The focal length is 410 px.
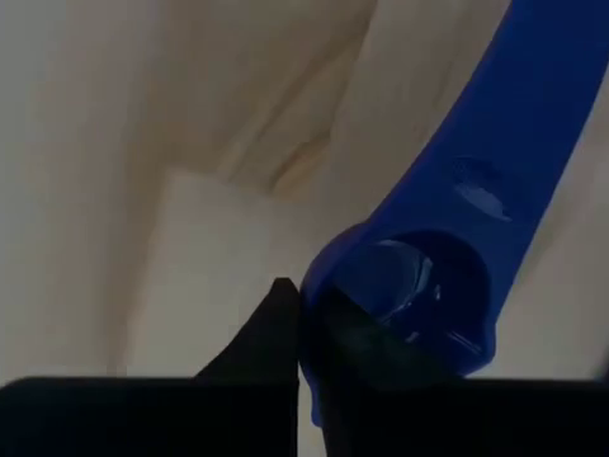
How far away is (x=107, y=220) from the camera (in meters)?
0.139

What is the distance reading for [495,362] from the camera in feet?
0.602

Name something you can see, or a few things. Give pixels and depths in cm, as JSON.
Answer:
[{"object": "dark blue measuring cup", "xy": [497, 166], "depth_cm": 14.0}]

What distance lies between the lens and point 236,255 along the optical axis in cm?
15.0

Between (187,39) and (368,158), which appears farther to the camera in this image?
(368,158)

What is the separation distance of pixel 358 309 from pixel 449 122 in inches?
2.99

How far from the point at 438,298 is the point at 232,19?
0.355 ft

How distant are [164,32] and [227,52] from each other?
20 millimetres

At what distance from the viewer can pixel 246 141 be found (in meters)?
0.135

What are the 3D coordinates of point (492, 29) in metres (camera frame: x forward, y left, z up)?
(0.132, -0.058, 0.061)

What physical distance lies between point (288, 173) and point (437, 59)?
59 millimetres

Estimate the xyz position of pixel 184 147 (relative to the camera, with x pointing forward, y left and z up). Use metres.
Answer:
(0.133, 0.040, 0.027)

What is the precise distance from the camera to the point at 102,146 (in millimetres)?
130

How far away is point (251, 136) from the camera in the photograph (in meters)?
0.135

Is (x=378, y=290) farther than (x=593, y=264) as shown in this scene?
No

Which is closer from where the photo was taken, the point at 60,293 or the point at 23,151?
the point at 23,151

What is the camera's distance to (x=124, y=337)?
0.158 meters

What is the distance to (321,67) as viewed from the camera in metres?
0.129
